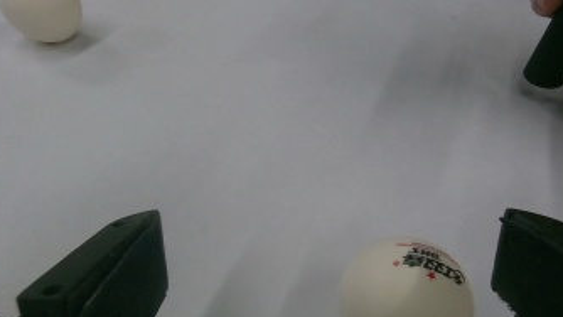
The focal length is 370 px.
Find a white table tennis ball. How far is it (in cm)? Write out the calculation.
Location: (407, 294)
Edge pixels: (341, 304), (472, 304)
Apparent span = 472 - 341 = 131 px
Physical span ~ 3.7 cm
Distance = focal length * physical span / apparent span = 370 * 3.7 / 131 = 10.5 cm
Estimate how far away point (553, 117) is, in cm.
22.9
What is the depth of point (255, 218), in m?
0.155
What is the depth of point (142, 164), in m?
0.167
